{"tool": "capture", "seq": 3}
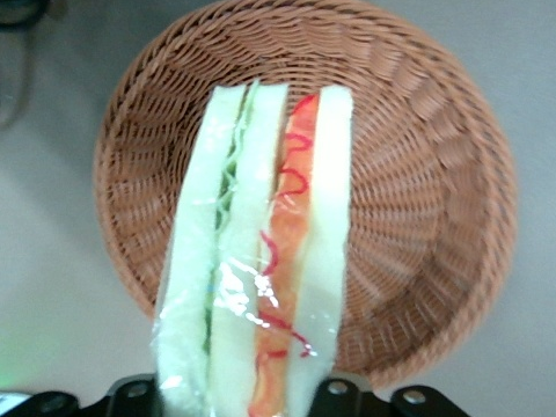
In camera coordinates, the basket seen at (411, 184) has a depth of 31.9 centimeters.
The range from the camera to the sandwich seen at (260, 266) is 11.8 centimeters.
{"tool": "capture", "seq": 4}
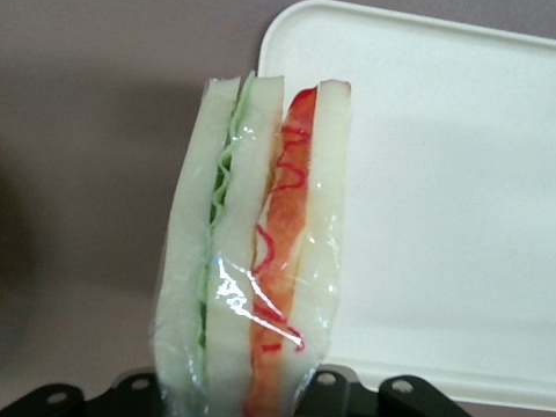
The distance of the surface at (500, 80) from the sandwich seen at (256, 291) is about 23.8 centimeters.
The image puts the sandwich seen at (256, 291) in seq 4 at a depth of 11.4 centimeters.
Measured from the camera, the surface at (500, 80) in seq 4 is 27.3 centimeters away.
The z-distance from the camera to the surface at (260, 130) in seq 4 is 13.6 centimeters.
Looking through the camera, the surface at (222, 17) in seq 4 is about 27.0 centimeters away.
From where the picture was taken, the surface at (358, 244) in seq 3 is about 34.5 centimeters away.
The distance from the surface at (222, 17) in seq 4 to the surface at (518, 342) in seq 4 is 31.5 centimeters.
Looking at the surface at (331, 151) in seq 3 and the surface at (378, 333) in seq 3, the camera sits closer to the surface at (331, 151) in seq 3.
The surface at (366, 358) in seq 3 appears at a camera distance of 34.6 centimeters.
